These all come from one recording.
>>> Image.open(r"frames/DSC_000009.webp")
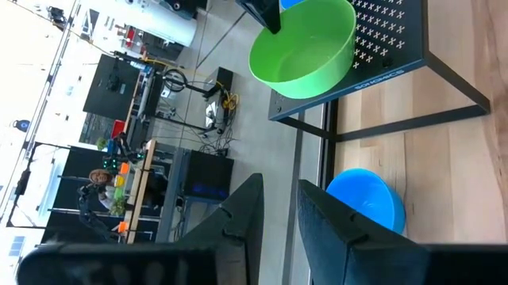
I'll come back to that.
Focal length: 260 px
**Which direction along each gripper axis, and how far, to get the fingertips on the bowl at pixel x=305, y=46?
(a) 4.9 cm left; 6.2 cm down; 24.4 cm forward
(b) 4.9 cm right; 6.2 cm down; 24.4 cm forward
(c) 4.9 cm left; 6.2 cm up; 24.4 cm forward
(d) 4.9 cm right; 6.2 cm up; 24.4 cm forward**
d

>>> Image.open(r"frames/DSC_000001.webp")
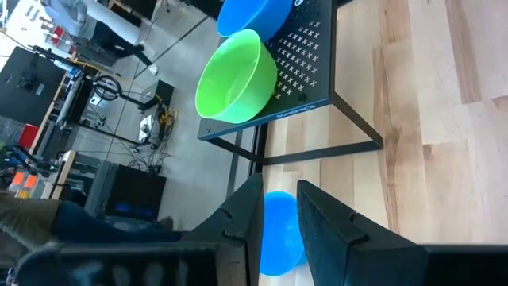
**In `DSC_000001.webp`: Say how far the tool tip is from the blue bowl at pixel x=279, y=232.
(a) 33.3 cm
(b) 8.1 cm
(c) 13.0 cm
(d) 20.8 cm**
a

